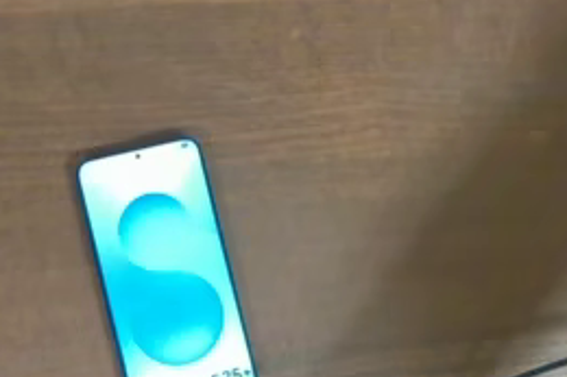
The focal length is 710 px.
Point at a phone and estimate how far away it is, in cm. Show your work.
Position in the image: (147, 188)
Opposite edges: (105, 294), (228, 264)
Size in pixels = √((228 - 105)² + (294 - 264)²) = 127 px
Actual size ≈ 7.4 cm
Depth = focal length · actual size / size in pixels = 710 · 7.4 / 127 = 41.4 cm
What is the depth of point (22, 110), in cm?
41.9
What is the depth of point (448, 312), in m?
0.460
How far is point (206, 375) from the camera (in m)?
0.416
